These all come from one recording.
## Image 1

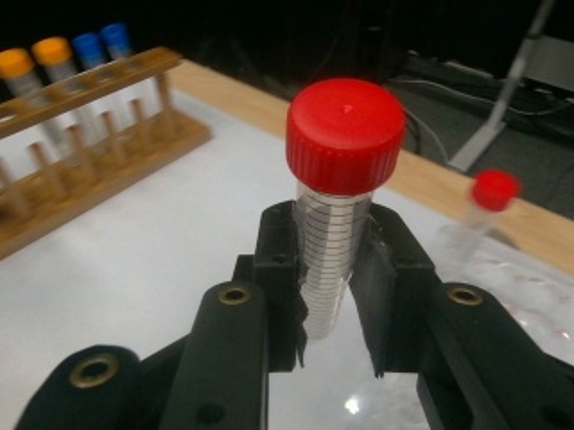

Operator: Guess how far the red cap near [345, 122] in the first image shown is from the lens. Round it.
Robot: 6 centimeters
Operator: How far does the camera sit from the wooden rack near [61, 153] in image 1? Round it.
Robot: 35 centimeters
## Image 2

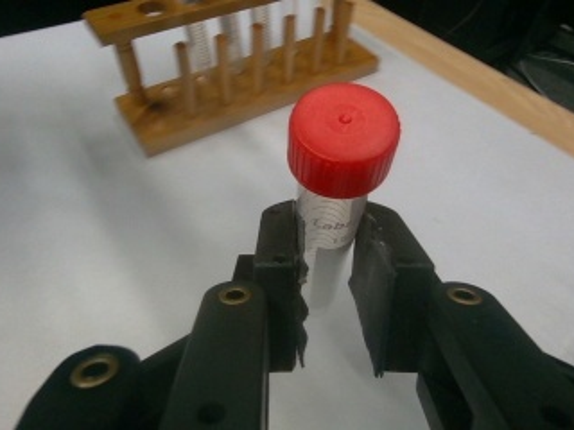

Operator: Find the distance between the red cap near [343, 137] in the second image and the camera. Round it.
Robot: 6 centimeters
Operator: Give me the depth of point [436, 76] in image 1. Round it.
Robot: 191 centimeters
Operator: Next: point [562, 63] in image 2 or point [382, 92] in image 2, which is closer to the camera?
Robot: point [382, 92] in image 2
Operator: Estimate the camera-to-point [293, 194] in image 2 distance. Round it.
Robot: 28 centimeters
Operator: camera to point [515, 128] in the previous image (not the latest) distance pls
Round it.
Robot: 161 centimeters
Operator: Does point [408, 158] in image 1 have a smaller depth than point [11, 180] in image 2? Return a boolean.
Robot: false
